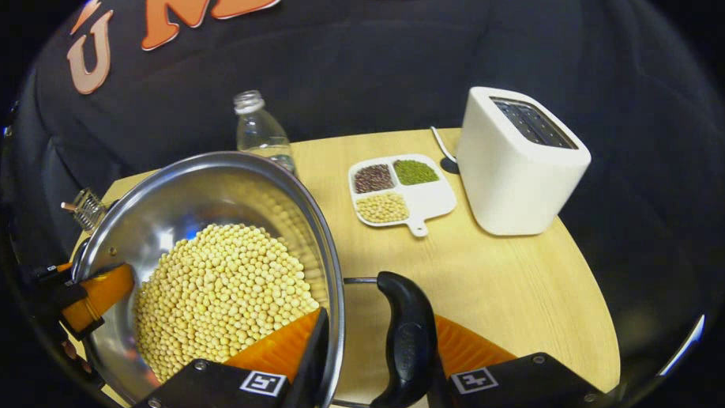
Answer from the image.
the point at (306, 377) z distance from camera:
6.9cm.
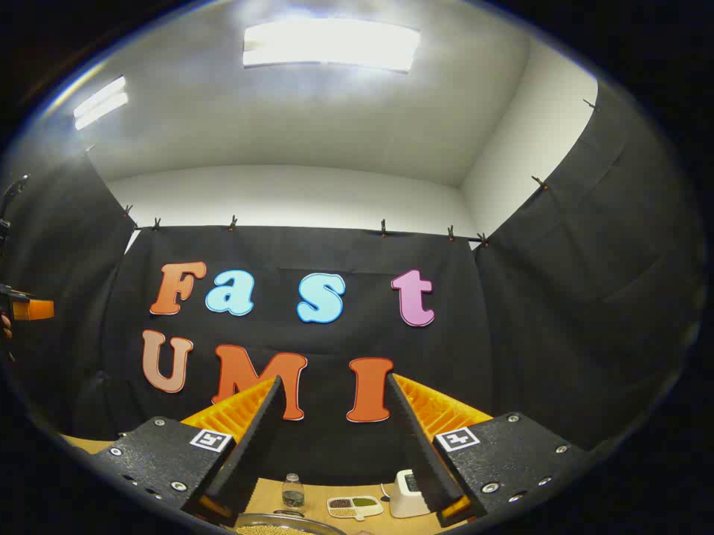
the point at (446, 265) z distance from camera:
80.5cm.
